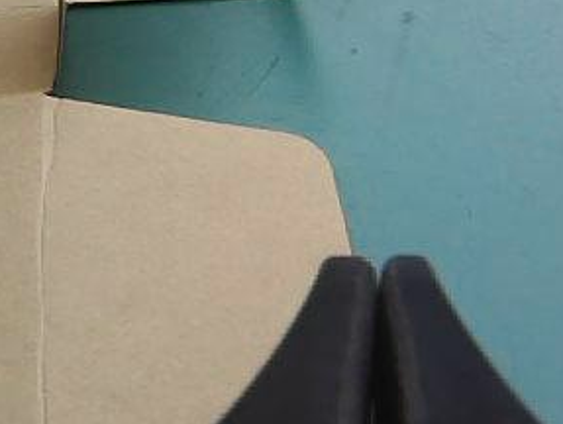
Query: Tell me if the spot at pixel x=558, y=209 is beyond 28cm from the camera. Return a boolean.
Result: true
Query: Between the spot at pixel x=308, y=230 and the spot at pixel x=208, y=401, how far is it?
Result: The actual distance between the spot at pixel x=208, y=401 and the spot at pixel x=308, y=230 is close to 7.5cm.
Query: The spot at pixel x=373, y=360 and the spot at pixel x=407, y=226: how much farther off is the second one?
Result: The extra depth of the spot at pixel x=407, y=226 over the spot at pixel x=373, y=360 is 25.9cm.
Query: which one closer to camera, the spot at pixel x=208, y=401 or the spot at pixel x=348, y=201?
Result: Checking the spot at pixel x=208, y=401 against the spot at pixel x=348, y=201, the one with less depth is the spot at pixel x=208, y=401.
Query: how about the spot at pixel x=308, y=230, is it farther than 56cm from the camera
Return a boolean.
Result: false
